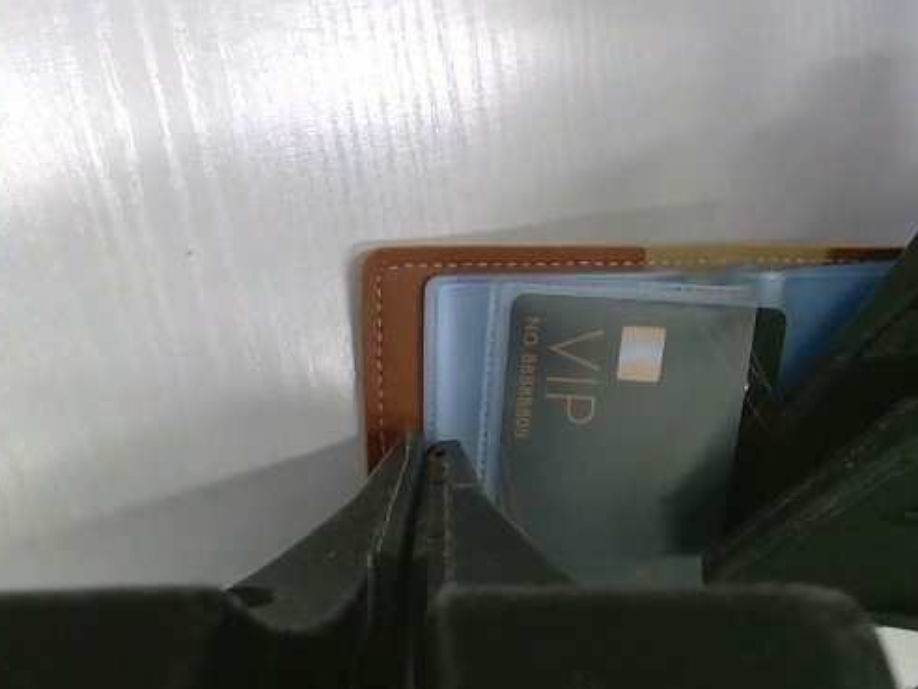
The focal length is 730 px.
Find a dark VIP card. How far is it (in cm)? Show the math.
Pixel: (625, 394)
Endpoints: (501, 432), (735, 447)
Size in pixels = √((735 − 501)² + (447 − 432)²) = 234 px
Physical size ≈ 4.9 cm
Depth = focal length × physical size ÷ size in pixels = 730 × 4.9 ÷ 234 = 15.3 cm
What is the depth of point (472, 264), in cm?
14.8
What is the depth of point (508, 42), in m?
0.149
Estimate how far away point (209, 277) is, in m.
0.133
